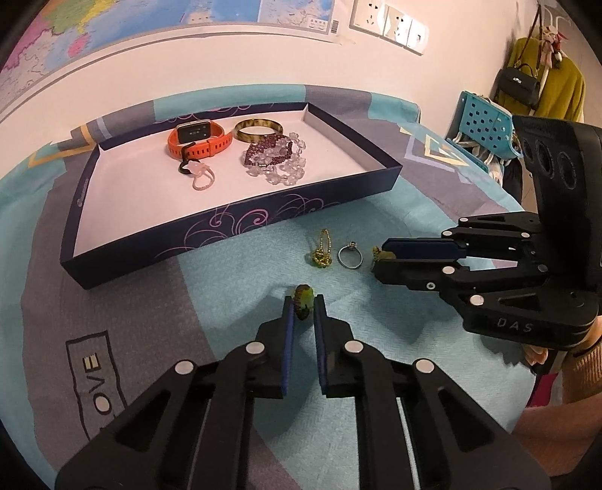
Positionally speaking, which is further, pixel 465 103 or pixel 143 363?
pixel 465 103

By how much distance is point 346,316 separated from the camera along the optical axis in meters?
0.132

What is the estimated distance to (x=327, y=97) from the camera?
0.370 metres

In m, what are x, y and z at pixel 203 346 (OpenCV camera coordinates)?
(-0.053, 0.055, 0.107)

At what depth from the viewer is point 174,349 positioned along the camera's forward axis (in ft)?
0.333

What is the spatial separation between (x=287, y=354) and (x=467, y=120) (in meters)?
0.946

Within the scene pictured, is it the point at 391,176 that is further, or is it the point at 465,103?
the point at 465,103

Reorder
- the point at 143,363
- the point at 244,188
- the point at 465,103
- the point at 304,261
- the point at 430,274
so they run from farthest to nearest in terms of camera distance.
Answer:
the point at 465,103, the point at 244,188, the point at 304,261, the point at 430,274, the point at 143,363

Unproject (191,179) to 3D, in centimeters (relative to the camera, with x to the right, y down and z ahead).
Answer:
(-10.1, -5.9, 18.8)

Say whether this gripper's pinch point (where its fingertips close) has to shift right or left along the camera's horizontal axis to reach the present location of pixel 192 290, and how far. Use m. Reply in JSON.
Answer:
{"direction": "left", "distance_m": 0.066}

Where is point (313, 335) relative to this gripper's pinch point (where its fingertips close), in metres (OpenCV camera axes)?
(0.006, 0.017, -0.008)

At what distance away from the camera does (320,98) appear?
36.6 cm

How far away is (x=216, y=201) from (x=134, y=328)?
11.5 cm

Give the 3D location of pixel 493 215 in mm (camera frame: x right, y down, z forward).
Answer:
(153, -22, 137)

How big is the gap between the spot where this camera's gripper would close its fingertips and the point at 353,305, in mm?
33

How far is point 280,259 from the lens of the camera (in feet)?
0.496

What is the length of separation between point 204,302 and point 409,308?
0.131 m

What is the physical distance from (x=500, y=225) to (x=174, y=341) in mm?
228

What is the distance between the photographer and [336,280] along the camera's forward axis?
0.483ft

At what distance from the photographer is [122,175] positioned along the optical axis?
179 millimetres

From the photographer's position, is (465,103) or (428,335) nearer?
(428,335)

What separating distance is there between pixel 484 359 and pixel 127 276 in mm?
263

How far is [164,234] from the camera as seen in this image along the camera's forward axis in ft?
0.394

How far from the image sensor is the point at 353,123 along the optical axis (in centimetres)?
33.4

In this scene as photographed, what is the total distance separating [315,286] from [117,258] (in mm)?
127

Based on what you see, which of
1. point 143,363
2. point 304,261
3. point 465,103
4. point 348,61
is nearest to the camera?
point 143,363

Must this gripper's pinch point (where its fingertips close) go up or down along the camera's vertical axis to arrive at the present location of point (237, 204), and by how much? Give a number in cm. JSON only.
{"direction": "up", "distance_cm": 5.9}
